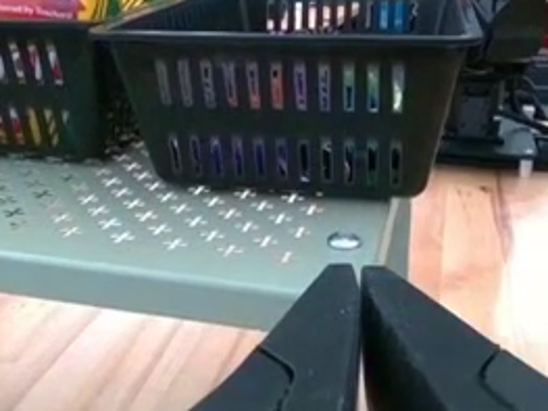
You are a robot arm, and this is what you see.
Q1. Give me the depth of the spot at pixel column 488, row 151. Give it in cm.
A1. 65.5

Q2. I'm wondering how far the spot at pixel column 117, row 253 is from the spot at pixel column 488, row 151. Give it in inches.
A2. 21.2

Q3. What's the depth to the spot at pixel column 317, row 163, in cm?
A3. 21.0

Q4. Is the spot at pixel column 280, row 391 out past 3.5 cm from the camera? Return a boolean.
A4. True

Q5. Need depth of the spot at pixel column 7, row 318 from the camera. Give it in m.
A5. 0.434

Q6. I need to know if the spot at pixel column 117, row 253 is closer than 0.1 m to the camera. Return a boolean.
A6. False

